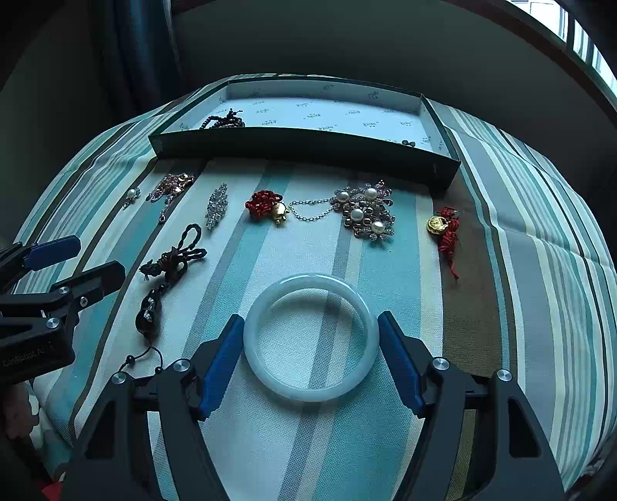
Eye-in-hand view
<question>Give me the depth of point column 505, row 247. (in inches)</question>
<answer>6.2</answer>
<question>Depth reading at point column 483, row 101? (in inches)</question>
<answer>19.7</answer>
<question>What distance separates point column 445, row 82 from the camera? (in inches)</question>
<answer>20.1</answer>
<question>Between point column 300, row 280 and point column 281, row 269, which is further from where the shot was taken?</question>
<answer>point column 281, row 269</answer>
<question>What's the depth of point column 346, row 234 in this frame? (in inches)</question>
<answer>6.5</answer>
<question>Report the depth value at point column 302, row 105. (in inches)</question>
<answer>11.7</answer>
